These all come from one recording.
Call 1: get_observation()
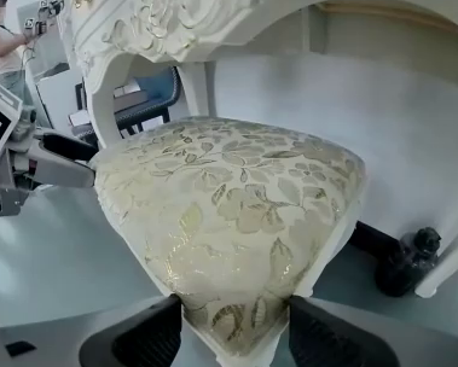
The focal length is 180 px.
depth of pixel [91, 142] 0.515 m.
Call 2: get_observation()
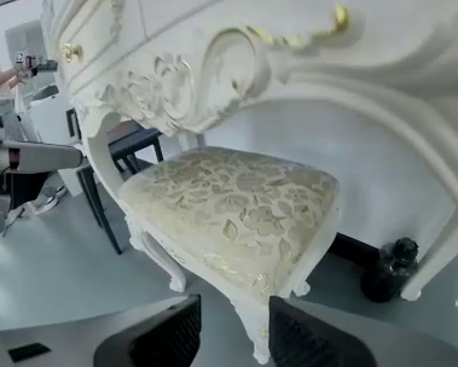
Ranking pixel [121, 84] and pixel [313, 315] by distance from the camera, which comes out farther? Pixel [121, 84].
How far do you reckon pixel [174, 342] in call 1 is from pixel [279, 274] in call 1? 0.074 m.
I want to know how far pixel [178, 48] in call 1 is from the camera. 0.129 m.
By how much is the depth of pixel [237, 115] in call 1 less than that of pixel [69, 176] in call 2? 0.486 m.
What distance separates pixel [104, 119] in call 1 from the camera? 0.443 m.
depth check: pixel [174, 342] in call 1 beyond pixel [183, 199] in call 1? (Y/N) N.
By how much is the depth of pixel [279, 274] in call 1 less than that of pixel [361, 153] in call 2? 0.306 m.
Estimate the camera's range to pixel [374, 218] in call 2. 0.435 m.
